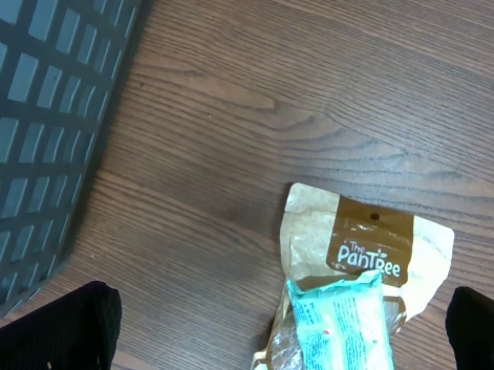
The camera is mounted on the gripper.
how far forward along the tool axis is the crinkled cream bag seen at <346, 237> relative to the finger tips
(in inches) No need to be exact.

In the gripper's forward direction, the gap from the tips to the crinkled cream bag seen at <346, 237> measures 6 inches.

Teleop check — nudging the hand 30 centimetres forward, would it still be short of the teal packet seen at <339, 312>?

No

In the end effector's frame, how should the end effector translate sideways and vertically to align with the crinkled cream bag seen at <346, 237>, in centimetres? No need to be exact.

To line the gripper up with the crinkled cream bag seen at <346, 237> in its own frame, it should move 6 centimetres to the right and 9 centimetres down.

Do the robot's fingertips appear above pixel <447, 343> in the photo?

Yes.

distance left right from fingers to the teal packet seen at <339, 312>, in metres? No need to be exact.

The sideways correction needed to align the end effector with the teal packet seen at <339, 312> is 0.05 metres to the right.

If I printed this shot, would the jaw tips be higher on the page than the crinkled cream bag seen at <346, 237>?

No.

